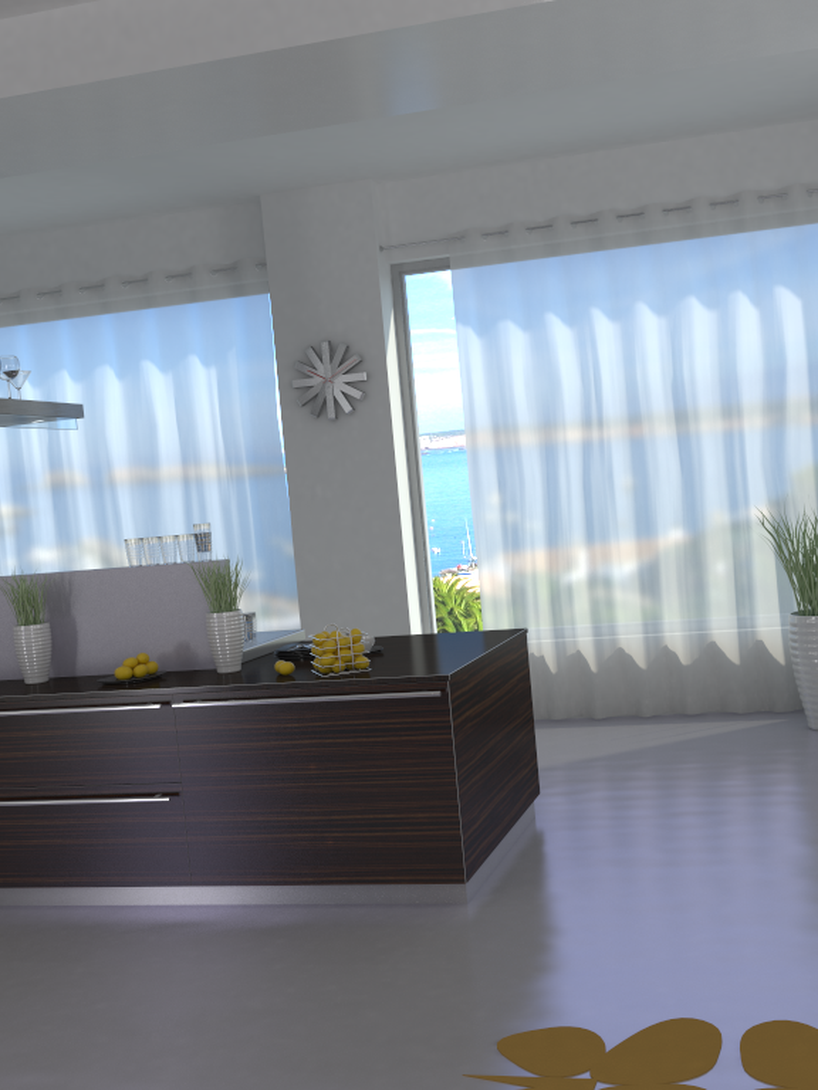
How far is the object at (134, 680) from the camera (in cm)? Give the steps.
Opposite edges: (98, 680), (163, 679)
True size: about 26.1 cm
Size in pixels = sqrt((163 - 98)^2 + (680 - 679)^2) = 65 px
Focal length: about 1260 px
Distance from the camera = focal length * true size / size in pixels = 1260 * 26.1 / 65 = 505.9 cm
